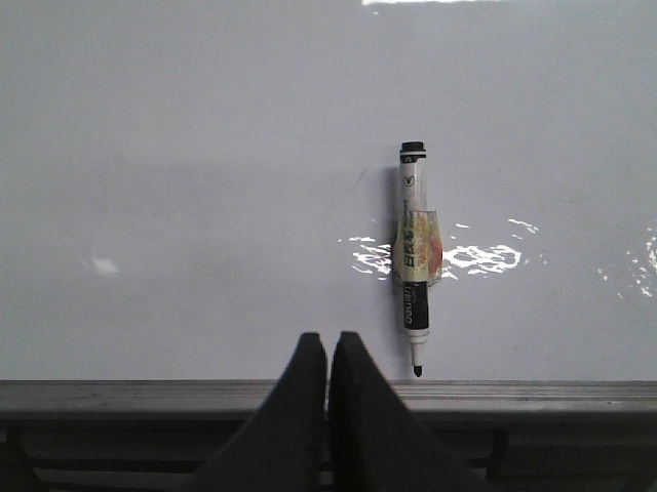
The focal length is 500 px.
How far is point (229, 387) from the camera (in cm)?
31.1
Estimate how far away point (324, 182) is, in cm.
31.4
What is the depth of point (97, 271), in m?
0.312
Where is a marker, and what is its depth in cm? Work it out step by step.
Pixel: (414, 228)
Opposite edges: (413, 366), (418, 141)
Apparent size = sqrt((418 - 413)^2 + (366 - 141)^2) = 225 px
Actual size: about 13.1 cm
Depth = focal length * actual size / apparent size = 500 * 13.1 / 225 = 29.1 cm
